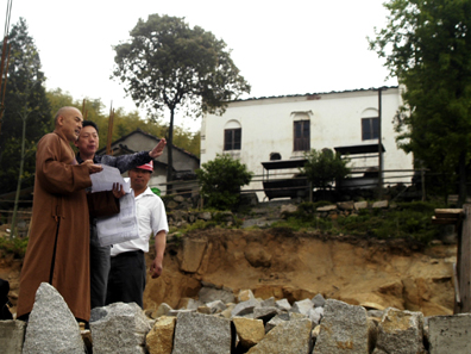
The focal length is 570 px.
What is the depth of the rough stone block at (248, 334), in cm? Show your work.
Opposite edges: (236, 332), (265, 332)
Actual size ≈ 18.4 cm
Size in pixels = 265 - 236 = 29 px
Distance = focal length · actual size / size in pixels = 570 · 18.4 / 29 = 361.7 cm
